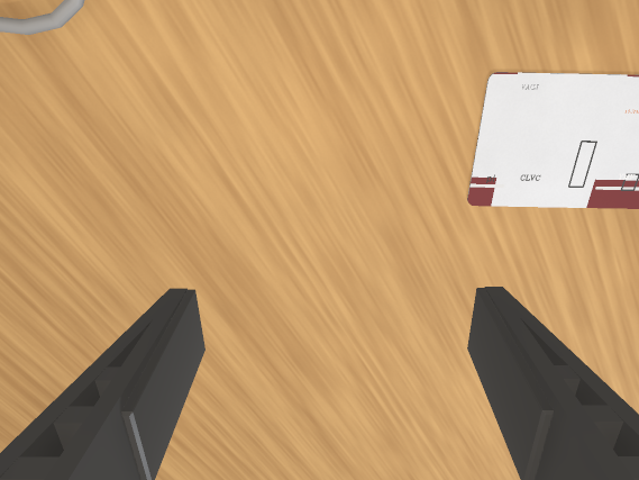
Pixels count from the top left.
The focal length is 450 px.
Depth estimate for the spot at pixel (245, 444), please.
about 10 in
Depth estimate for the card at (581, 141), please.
about 7 in
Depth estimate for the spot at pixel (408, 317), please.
about 9 in
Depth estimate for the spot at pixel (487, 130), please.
about 7 in
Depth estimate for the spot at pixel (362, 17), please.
about 6 in
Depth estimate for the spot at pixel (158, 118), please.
about 7 in
